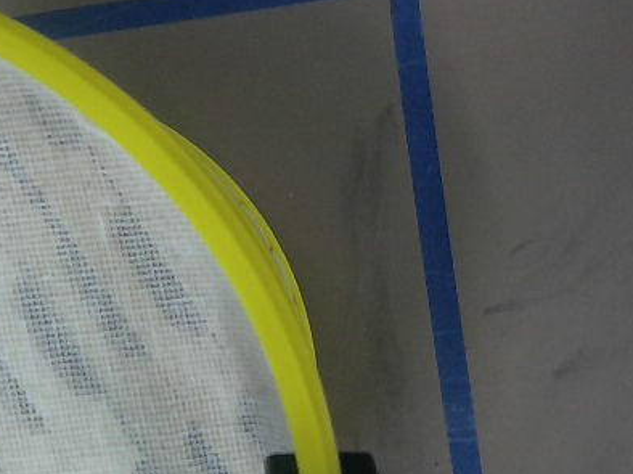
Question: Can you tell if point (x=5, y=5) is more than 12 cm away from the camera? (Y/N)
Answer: Y

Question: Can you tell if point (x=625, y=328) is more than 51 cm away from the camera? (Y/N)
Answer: N

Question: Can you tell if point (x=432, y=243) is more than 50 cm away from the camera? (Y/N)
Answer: N

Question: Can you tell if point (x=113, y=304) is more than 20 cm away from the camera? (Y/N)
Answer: N

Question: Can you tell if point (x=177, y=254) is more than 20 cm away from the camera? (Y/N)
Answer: N

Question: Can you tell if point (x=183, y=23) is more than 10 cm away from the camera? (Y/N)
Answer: Y

